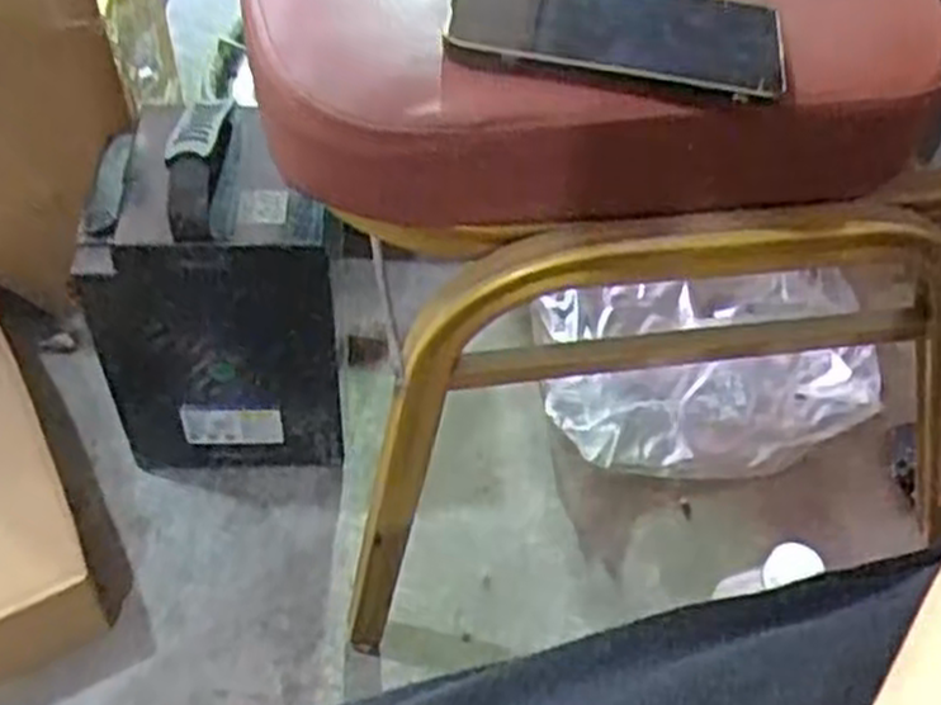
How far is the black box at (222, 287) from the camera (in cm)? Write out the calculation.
Opposite edges: (206, 106), (206, 468)
Actual span ≈ 28.3 cm
Span in the image = 468 - 106 = 362 px
Focal length ≈ 1000 px
Distance = focal length · actual span / span in the image = 1000 · 28.3 / 362 = 78.2 cm
